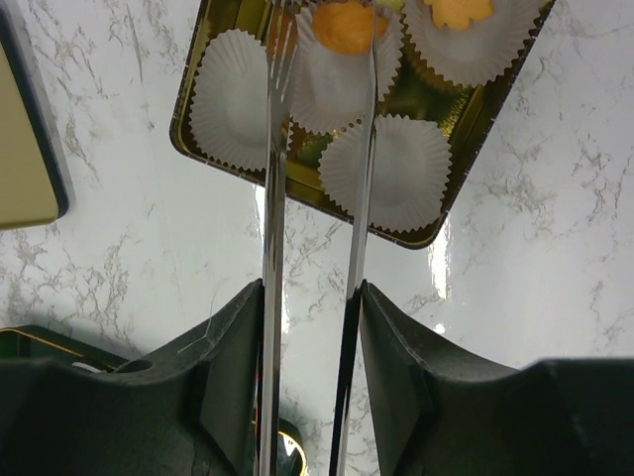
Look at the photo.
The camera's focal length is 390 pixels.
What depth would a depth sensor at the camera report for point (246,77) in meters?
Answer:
About 0.262 metres from the camera.
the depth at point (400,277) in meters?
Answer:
I'd say 0.286 metres.
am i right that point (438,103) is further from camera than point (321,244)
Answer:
no
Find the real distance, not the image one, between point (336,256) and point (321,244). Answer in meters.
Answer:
About 0.014 metres.
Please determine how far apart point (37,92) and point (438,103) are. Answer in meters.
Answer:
My estimate is 0.303 metres.
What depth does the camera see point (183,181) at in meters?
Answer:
Maybe 0.298 metres.
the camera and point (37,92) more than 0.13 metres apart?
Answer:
yes
